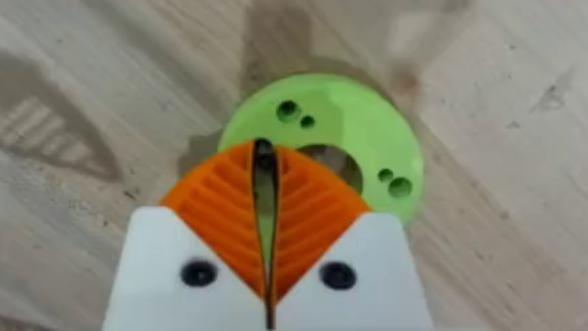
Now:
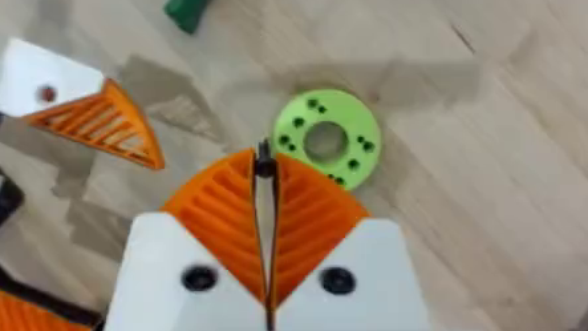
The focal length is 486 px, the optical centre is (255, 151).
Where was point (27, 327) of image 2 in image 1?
out of view
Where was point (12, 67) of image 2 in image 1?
out of view
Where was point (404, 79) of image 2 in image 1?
[470, 44]
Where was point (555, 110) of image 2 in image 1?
out of view
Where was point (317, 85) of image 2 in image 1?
[296, 66]
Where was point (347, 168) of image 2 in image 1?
hidden
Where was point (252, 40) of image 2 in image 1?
out of view
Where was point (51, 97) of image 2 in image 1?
out of view
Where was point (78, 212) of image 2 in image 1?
out of view
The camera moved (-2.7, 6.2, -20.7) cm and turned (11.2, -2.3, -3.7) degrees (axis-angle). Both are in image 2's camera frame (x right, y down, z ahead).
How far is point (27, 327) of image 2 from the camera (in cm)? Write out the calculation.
In image 1: out of view, so can't triangulate
Depth by eye ≈ 27.3 cm
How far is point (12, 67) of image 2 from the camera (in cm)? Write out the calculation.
In image 1: out of view, so can't triangulate
Depth by eye ≈ 25.7 cm
